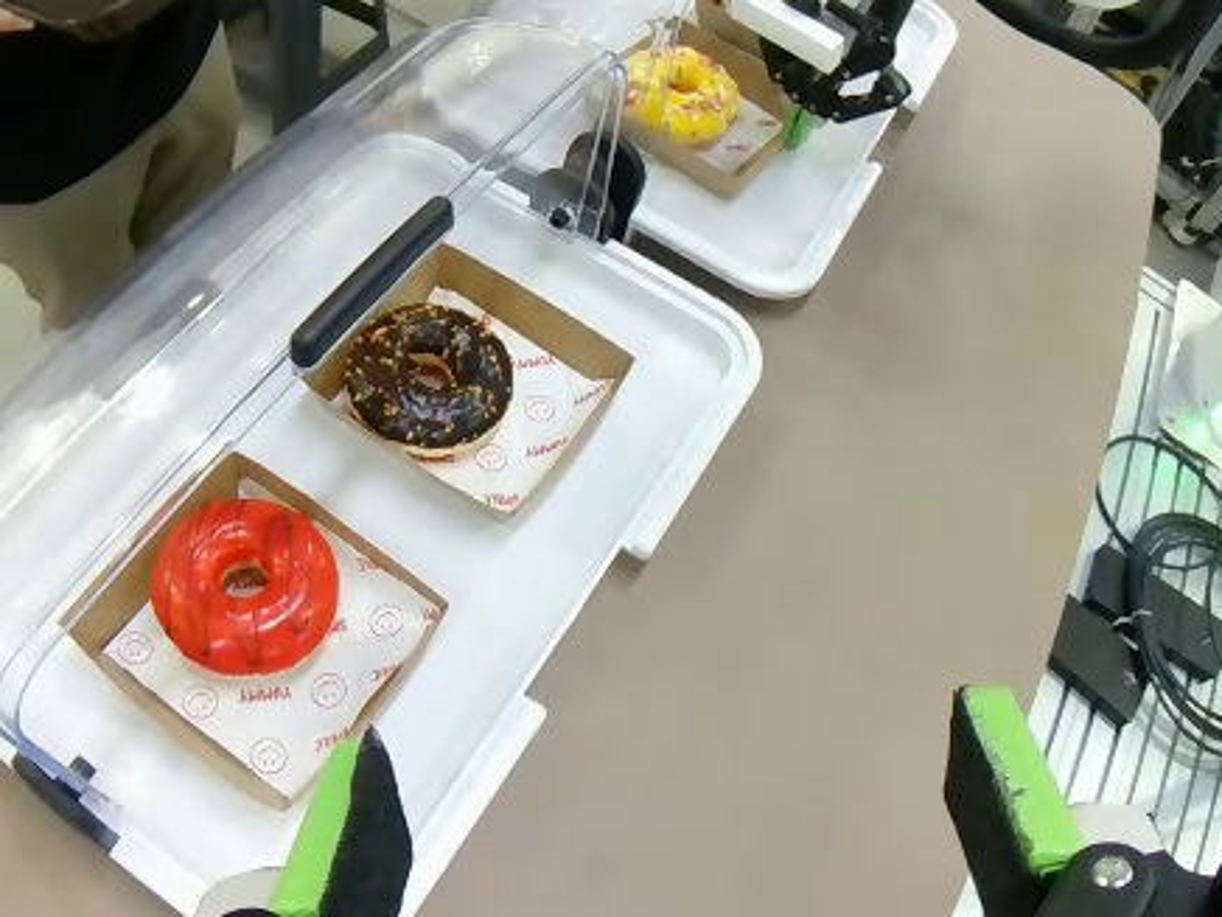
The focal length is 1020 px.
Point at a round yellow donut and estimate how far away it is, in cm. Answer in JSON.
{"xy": [685, 99], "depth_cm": 70.7}
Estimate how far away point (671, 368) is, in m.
0.61
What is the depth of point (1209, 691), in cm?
73.6
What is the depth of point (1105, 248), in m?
0.77
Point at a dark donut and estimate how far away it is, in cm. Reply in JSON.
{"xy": [430, 379], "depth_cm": 55.1}
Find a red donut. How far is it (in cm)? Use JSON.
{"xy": [242, 576], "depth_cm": 47.7}
